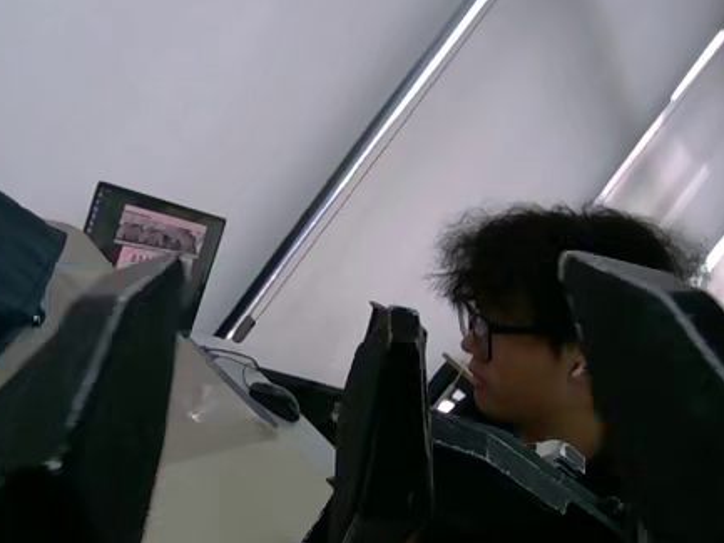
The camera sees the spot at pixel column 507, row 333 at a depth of 78 cm.
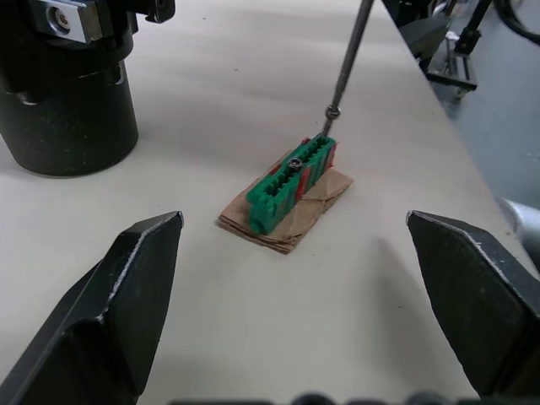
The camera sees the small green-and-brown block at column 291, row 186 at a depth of 11 cm.
